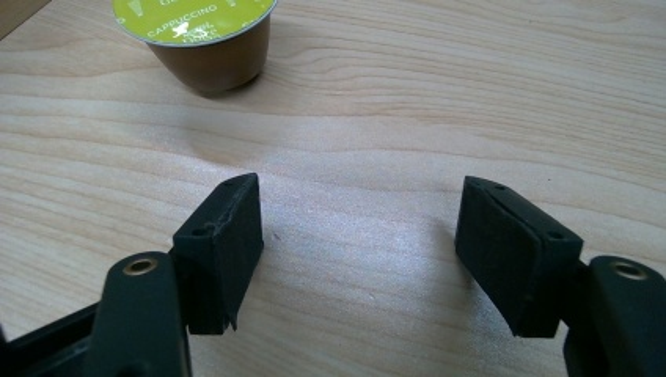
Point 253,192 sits 3 inches from the camera.
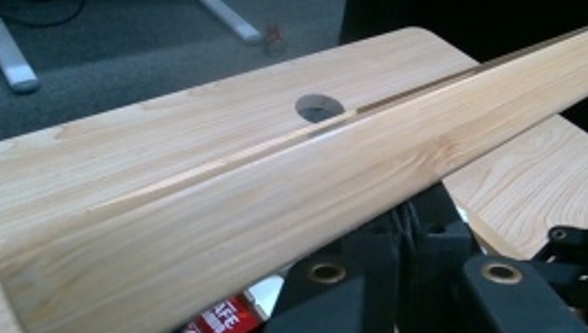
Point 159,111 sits 17 inches from the camera.
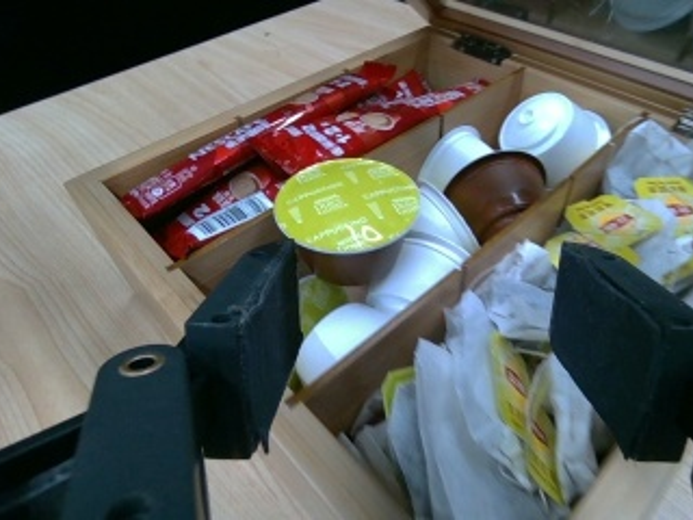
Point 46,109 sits 16 inches from the camera.
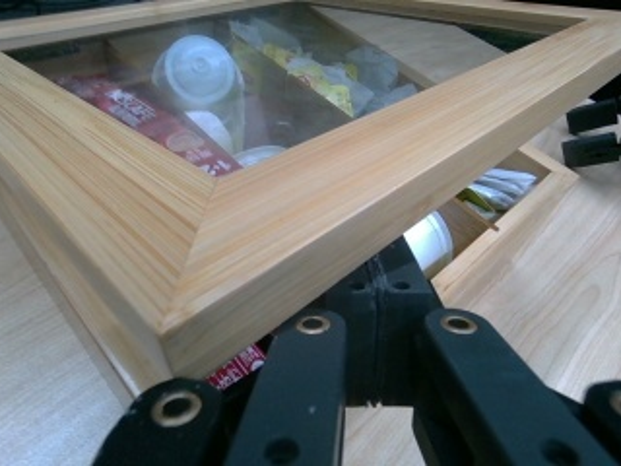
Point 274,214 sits 3 inches from the camera.
